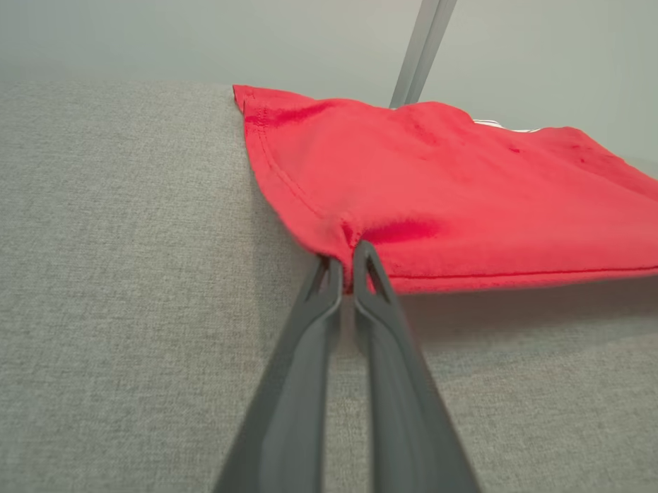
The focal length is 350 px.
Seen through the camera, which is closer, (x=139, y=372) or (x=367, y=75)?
(x=139, y=372)

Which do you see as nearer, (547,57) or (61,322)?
(61,322)

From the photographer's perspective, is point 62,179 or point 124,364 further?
point 62,179

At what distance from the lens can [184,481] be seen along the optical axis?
12.3 cm

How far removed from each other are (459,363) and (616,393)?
9.0 cm

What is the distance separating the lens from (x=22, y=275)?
0.16 metres

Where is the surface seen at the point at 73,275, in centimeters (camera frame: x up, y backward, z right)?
(-1.3, -16.2, -12.0)

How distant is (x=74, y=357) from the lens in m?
0.14

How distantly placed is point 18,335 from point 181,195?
103 mm

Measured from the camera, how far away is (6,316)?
0.14 meters

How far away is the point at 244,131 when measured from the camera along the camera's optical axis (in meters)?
0.27

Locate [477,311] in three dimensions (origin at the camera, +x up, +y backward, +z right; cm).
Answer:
(-3.6, -19.1, 8.3)

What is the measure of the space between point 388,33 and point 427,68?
0.365ft

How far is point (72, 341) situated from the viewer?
0.14m

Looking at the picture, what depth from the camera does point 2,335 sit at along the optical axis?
0.457ft

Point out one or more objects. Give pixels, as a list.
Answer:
- red cloth (484, 203)

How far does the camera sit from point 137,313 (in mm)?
156

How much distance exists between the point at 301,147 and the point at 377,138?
0.07 m
